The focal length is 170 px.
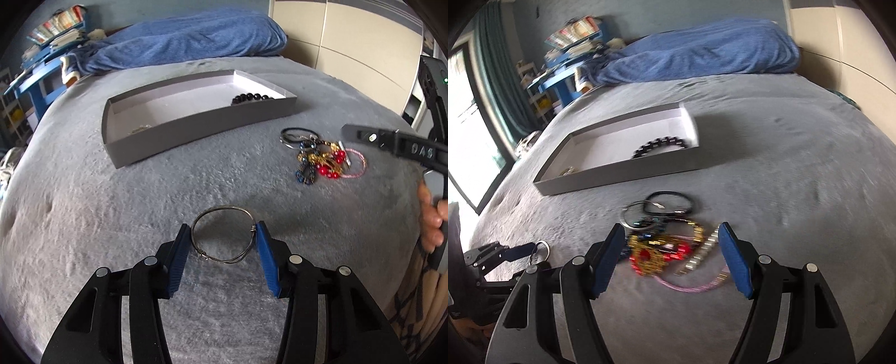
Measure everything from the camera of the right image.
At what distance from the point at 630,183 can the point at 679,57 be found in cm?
88.9

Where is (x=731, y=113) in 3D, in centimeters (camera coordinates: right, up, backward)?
(14.1, 16.2, -35.4)

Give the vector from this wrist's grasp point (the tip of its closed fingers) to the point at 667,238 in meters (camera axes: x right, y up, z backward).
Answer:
(-0.004, -0.018, -0.039)

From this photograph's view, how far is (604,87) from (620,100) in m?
0.429

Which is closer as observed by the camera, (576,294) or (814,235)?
(576,294)

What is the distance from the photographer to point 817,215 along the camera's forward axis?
141mm

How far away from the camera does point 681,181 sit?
226 mm

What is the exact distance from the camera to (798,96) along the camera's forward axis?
0.400 meters

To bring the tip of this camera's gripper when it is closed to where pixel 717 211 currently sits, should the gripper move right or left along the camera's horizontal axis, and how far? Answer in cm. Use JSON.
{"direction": "right", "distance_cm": 5.1}

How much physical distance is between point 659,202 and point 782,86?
0.654 meters

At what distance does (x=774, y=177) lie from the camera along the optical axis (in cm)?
19.6

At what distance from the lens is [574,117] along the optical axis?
1.986ft

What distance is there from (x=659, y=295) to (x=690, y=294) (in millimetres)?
27

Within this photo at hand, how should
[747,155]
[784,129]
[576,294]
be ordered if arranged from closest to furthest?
[576,294]
[747,155]
[784,129]

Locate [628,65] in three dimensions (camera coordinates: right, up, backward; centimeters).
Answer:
(-25.1, 73.0, -85.5)

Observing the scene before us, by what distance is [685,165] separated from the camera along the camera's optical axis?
23.0 cm

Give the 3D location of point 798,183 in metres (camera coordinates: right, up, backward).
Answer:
(0.167, 0.000, -0.179)

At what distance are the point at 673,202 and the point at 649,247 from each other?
65 mm

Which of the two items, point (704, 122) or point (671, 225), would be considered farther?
point (704, 122)

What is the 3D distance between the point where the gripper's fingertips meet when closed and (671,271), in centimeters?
4.5

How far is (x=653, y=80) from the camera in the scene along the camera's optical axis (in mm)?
868

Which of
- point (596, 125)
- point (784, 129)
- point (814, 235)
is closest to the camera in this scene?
point (814, 235)

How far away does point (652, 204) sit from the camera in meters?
0.209

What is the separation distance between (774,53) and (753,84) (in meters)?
0.351

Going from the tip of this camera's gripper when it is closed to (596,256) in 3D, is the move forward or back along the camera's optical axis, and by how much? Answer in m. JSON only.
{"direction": "back", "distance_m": 0.051}

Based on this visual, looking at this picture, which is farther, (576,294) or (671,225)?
(671,225)

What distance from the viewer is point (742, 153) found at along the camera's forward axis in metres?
0.242
